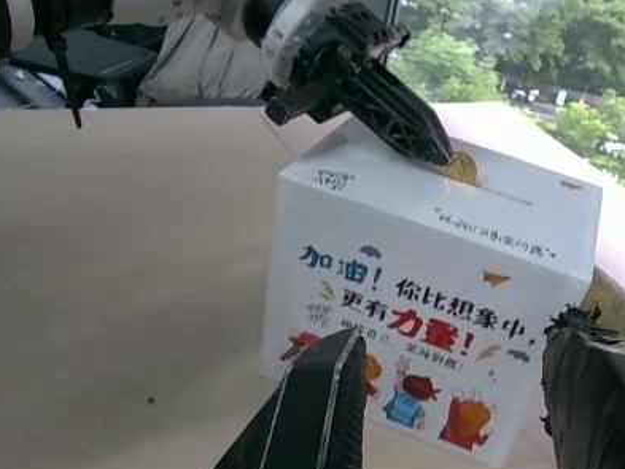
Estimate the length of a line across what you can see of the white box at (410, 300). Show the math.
Real size: about 17.8 cm
Edges: (370, 418), (464, 142)
Size in the image = sqrt((464 - 370)^2 + (418 - 142)^2) = 292 px
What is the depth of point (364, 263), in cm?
32.8
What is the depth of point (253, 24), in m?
0.357
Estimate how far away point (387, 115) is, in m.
0.349
